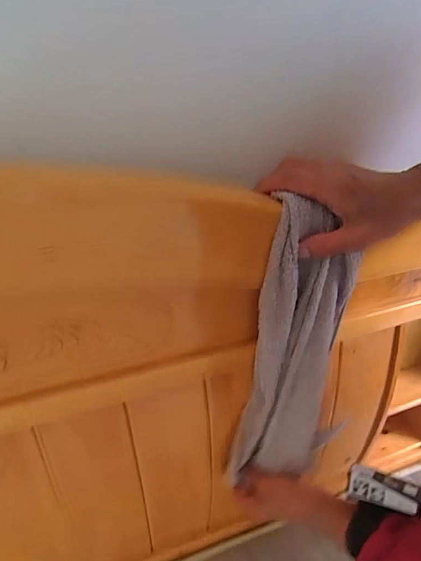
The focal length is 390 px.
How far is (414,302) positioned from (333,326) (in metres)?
0.17

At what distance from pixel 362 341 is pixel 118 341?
0.32 metres

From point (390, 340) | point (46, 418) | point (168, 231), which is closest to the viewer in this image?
point (168, 231)

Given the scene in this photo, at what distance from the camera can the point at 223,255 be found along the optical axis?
1.168ft

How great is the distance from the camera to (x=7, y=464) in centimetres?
37.1

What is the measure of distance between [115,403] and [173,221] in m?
0.20

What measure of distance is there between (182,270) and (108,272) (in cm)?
6.5

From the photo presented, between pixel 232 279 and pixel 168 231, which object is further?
pixel 232 279

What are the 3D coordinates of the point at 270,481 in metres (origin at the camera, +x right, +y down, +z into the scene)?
(0.072, 0.239, 0.435)

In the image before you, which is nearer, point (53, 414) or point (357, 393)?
point (53, 414)

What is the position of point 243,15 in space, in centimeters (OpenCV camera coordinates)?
(2.4, -20.1, 33.6)

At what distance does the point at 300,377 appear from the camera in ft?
1.39

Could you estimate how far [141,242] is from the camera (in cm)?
31.8

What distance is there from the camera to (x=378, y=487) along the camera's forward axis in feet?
1.21

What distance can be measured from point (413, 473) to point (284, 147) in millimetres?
655

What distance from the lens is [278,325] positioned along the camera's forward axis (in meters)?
0.39

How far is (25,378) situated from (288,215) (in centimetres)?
28.2

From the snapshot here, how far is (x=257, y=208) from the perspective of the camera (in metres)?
0.35

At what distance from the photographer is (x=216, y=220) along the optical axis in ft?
1.10

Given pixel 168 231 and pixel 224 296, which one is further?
pixel 224 296

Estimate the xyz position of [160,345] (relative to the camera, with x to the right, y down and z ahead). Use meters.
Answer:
(-0.051, 0.068, 0.390)

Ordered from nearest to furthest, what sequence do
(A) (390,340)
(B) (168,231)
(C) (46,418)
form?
(B) (168,231)
(C) (46,418)
(A) (390,340)

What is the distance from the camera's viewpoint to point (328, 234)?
0.36 meters
